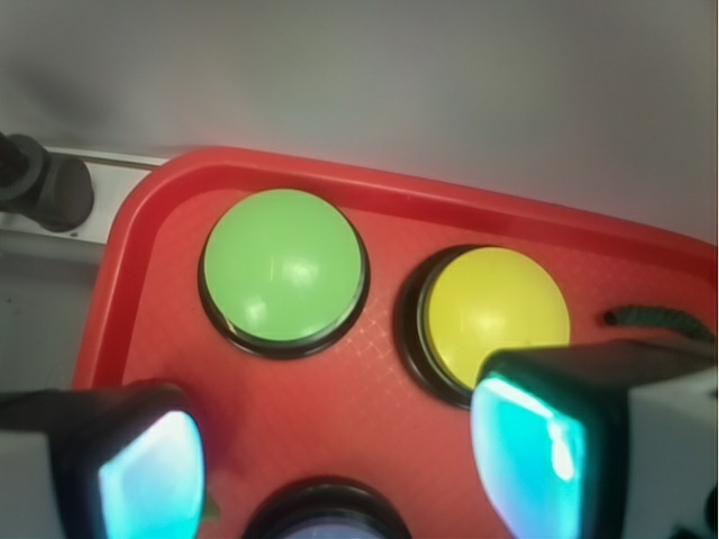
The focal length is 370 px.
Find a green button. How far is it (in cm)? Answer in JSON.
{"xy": [284, 267], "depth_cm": 16.2}
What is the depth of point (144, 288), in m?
0.19
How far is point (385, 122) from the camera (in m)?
0.16
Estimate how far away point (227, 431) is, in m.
0.18
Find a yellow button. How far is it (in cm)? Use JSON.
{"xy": [494, 317], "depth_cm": 16.6}
